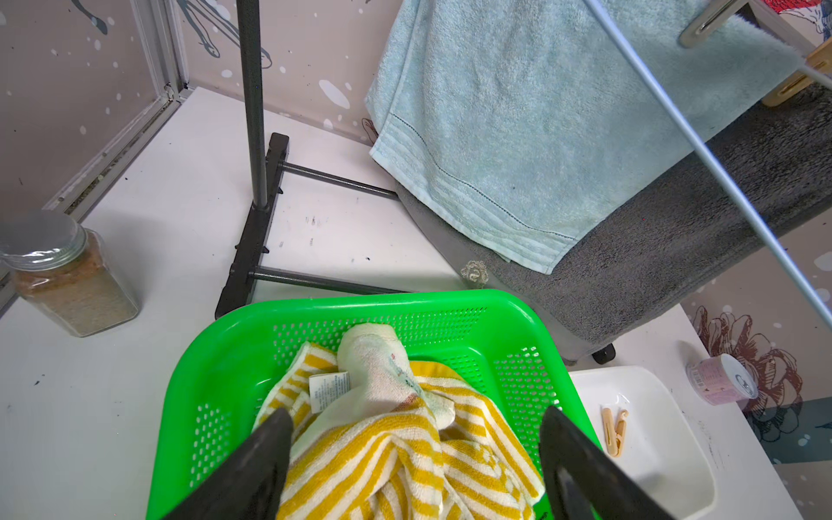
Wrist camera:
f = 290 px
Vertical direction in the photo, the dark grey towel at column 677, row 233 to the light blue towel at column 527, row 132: up.
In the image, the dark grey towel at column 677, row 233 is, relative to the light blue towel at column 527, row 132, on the right.
